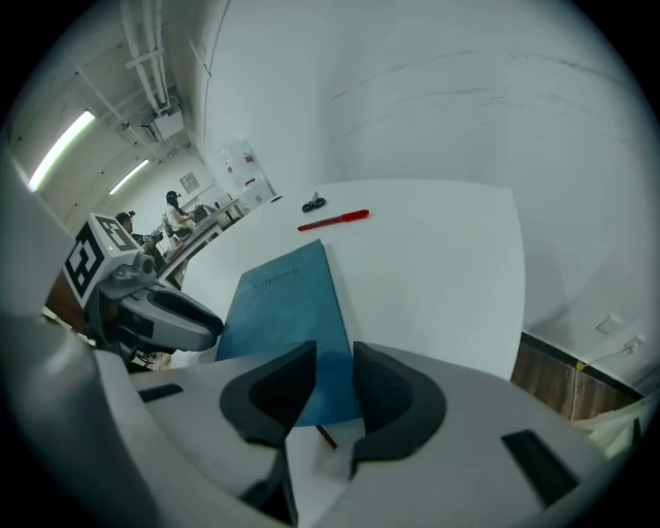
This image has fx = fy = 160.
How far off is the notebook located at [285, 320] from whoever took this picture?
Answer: 144 mm
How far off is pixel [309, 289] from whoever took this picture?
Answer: 158 mm
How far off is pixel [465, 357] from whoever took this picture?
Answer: 81 mm
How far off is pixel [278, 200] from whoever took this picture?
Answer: 639 mm
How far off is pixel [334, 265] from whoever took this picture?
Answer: 199 mm
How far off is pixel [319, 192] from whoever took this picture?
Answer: 488 mm
